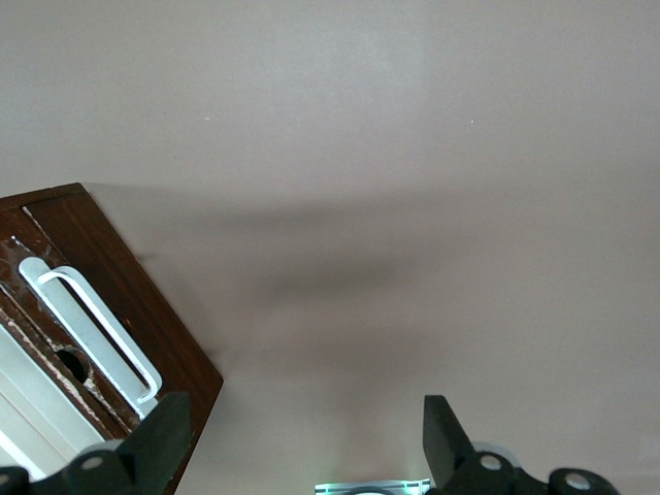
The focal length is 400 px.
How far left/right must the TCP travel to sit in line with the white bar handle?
23.6 centimetres to the left.

